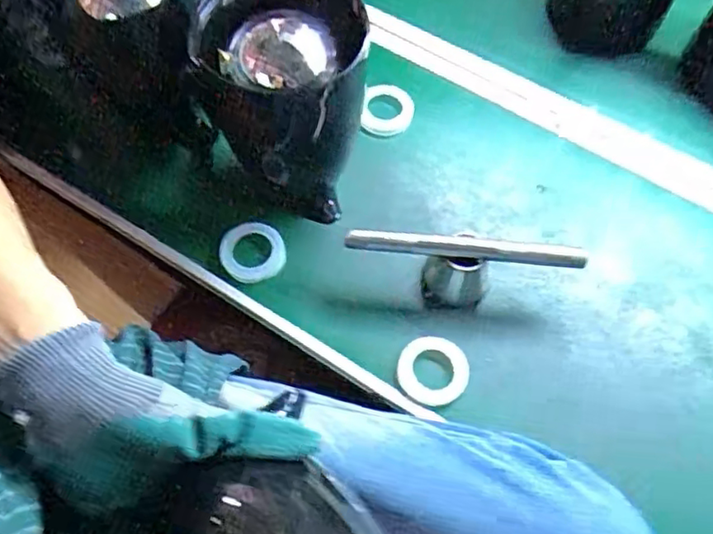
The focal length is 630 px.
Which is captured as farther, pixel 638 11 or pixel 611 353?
pixel 638 11

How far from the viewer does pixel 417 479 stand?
40.8 cm

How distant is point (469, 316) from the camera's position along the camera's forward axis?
1.860 ft

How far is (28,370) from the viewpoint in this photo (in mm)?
331

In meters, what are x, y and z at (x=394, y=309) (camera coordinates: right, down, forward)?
(0.035, 0.039, 0.571)

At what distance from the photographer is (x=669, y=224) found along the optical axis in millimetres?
617

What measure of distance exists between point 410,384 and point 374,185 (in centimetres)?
20.1

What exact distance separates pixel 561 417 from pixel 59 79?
0.535m

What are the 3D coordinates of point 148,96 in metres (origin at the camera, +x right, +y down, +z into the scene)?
(-0.185, -0.151, 0.556)

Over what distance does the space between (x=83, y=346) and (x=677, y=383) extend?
0.476 metres

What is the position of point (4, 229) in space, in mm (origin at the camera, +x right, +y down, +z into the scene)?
(-199, -21, 354)

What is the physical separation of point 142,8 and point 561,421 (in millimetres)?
484

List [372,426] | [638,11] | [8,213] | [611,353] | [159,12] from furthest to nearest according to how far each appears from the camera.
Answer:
[638,11] → [611,353] → [159,12] → [372,426] → [8,213]

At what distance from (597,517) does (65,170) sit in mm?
564

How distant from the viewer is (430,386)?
0.534m

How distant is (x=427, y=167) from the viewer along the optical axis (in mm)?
631

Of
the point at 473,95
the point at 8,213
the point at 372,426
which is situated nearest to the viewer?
the point at 8,213

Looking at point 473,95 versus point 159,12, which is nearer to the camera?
point 159,12

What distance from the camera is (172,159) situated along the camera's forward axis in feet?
1.955

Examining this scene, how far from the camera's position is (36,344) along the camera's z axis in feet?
1.077

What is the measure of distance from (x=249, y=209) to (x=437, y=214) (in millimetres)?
184

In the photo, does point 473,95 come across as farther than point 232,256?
Yes

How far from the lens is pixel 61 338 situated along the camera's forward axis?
33.4 centimetres
